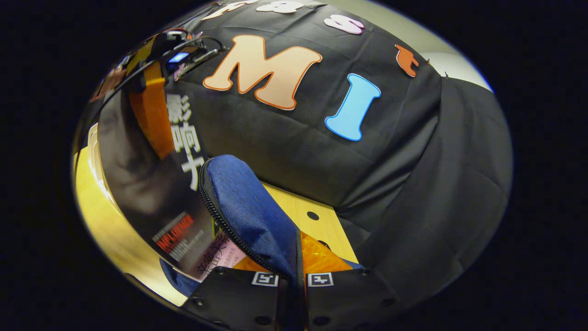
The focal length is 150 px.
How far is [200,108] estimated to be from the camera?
430 mm

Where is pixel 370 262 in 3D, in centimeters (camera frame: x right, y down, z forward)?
(41.9, 58.1, 56.1)

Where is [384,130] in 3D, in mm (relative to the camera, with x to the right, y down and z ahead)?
(370, -180, 499)

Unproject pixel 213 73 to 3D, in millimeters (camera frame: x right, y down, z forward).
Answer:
(-294, -394, 363)

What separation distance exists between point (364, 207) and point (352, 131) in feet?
1.396

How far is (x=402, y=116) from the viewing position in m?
0.480

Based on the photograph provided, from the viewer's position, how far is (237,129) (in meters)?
0.481

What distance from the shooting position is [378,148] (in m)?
0.526

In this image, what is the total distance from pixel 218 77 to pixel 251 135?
0.944ft

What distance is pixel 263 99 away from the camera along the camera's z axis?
0.434m

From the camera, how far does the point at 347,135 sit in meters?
0.499

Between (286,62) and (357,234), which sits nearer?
(286,62)

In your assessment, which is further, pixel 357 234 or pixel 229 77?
pixel 357 234

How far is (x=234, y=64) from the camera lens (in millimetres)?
351

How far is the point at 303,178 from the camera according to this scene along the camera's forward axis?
0.569 m

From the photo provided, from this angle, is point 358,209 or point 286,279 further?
point 358,209

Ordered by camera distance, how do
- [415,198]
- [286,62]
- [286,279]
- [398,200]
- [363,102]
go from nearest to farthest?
[286,279]
[286,62]
[363,102]
[415,198]
[398,200]

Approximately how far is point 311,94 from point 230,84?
0.286m

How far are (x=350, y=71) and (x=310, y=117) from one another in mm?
268

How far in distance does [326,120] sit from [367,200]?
45.9 centimetres

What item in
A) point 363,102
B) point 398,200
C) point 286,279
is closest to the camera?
point 286,279

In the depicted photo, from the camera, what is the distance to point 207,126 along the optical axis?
468mm

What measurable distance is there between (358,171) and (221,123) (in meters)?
0.576
